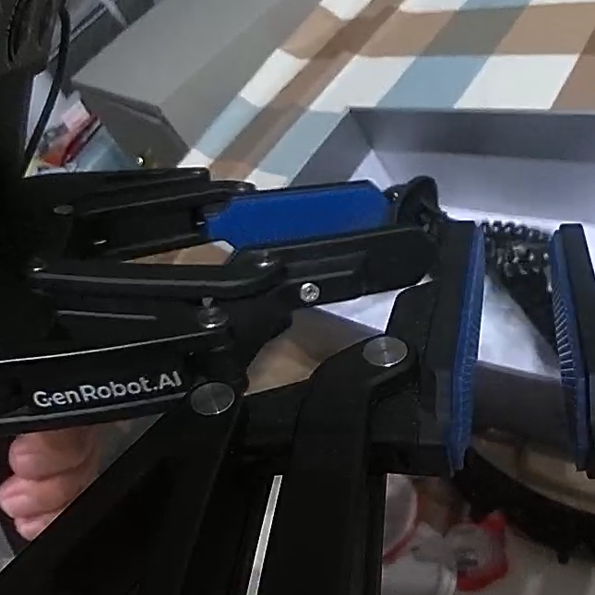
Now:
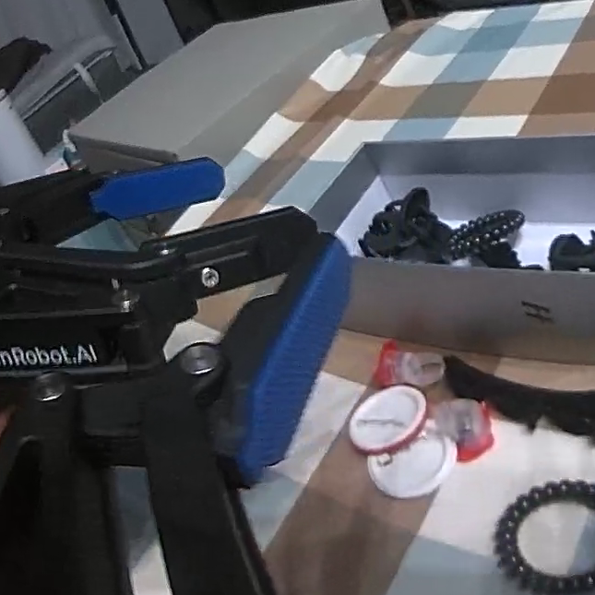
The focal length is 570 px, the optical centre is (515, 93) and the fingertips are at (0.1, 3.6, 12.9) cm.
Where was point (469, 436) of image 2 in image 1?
[473, 568]
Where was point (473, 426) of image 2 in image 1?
[478, 555]
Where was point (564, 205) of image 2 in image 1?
out of view
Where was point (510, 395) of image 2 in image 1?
[536, 515]
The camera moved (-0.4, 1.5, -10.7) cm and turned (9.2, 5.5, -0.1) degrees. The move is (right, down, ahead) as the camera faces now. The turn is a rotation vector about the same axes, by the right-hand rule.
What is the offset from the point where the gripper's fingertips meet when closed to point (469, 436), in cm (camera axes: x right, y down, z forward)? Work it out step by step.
In image 1: (473, 568)
Lens distortion: too large to triangulate
Depth by eye ~ 20.6 cm
Right of the camera ~ -2.0 cm
Down from the camera ~ 14.3 cm
From the fingertips = (right, down, depth) - fingertips = (-2.0, 14.3, 20.6) - (0.1, 3.6, 12.9) = (-2.1, 10.7, 7.7) cm
Is that point where the fingertips would close? no
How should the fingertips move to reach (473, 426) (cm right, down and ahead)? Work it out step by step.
In image 1: (478, 555)
Lens distortion: too large to triangulate
Depth by eye ~ 20.9 cm
Right of the camera ~ -1.8 cm
Down from the camera ~ 14.0 cm
From the fingertips = (right, down, depth) - fingertips = (-1.8, 14.0, 20.9) - (0.1, 3.6, 12.9) = (-1.9, 10.4, 8.0) cm
Is that point where the fingertips would close? no
